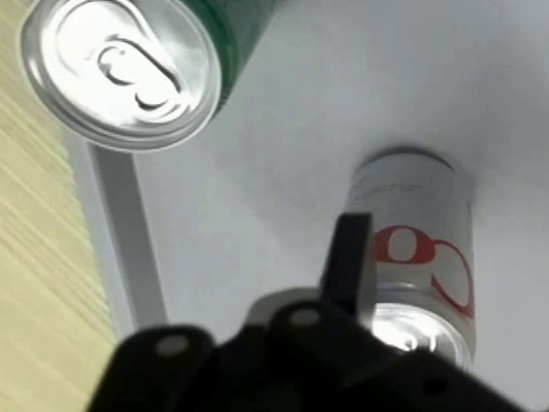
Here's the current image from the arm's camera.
Prompt: What's the z-distance of the spot at pixel (153, 31) from the camera, in millimeters? No need to be exact.
Response: 205mm

Prompt: How far would I have to move to get from the spot at pixel (182, 147) to the spot at pixel (55, 183) in a straight line, in millimeters? No need to be exact.
Response: 67mm

Prompt: How far away from the viewer does the spot at pixel (21, 187) sit, in millimeters? No need to be exact.
Response: 382mm

Prompt: I need to know which of the spot at pixel (126, 139) and the spot at pixel (55, 183) is farther from the camera.
Response: the spot at pixel (55, 183)

